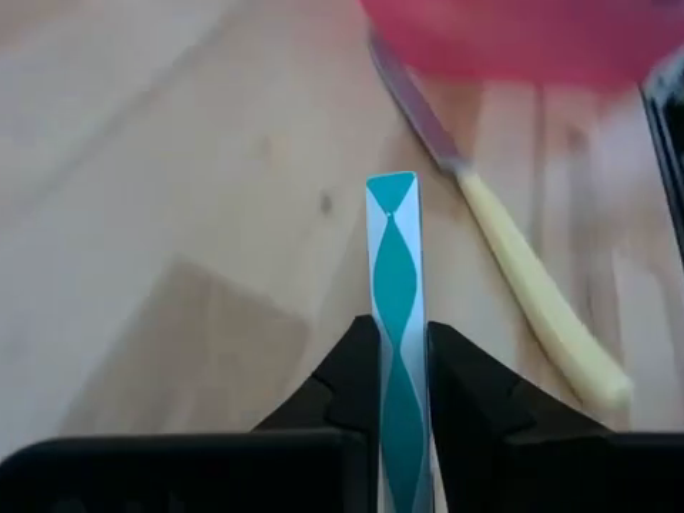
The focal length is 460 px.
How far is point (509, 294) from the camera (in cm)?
18.6
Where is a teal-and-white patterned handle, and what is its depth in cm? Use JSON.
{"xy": [394, 200], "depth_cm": 9.4}
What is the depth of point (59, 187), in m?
0.132
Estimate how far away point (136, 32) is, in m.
0.178
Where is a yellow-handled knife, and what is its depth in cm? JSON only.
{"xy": [593, 372], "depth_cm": 17.2}
